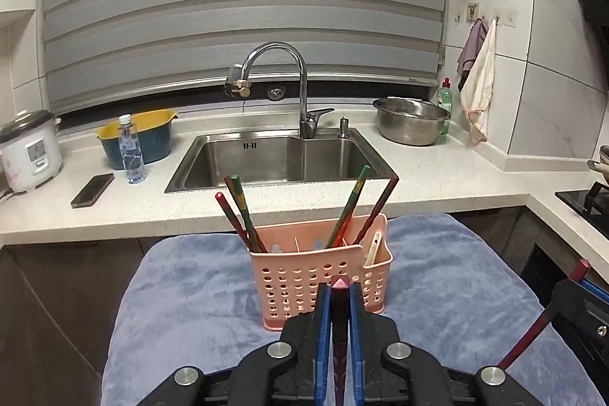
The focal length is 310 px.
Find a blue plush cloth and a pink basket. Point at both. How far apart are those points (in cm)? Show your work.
Blue plush cloth: pixel (455, 300), depth ≈ 46.3 cm
Pink basket: pixel (287, 278), depth ≈ 36.7 cm
Difference in the image plane ≈ 26.3 cm
Depth difference = 46.3 - 36.7 = 9.6 cm
Straight-line distance = √(difference in the image plane² + depth difference²) = √(26.3² + 9.6²) = 28.0 cm
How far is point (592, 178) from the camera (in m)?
0.925
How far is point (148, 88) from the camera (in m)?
0.905
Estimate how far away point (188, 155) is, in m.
0.831
